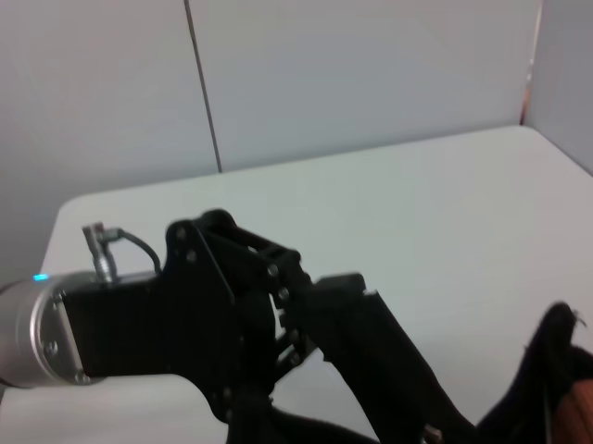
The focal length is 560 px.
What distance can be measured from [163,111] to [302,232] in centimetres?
22.0

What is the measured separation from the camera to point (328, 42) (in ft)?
2.045

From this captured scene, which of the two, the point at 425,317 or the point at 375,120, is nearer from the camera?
the point at 425,317

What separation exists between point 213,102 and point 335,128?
151 millimetres

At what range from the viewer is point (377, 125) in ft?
2.280

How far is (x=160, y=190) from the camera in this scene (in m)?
0.656

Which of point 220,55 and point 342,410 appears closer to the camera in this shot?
point 342,410

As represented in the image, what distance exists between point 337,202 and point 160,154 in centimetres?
22.3

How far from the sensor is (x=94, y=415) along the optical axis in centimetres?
40.4

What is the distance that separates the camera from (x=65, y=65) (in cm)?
59.1

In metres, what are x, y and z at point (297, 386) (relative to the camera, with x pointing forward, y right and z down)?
(0.415, -0.003, 0.120)

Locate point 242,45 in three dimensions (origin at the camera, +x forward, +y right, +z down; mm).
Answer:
(609, -65, -193)

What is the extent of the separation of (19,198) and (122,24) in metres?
0.253

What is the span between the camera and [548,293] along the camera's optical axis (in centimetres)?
47.1

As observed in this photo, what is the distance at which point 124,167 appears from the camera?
67.1 centimetres

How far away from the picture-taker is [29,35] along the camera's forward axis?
1.866 feet

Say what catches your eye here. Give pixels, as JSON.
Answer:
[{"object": "bag", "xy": [556, 389]}]
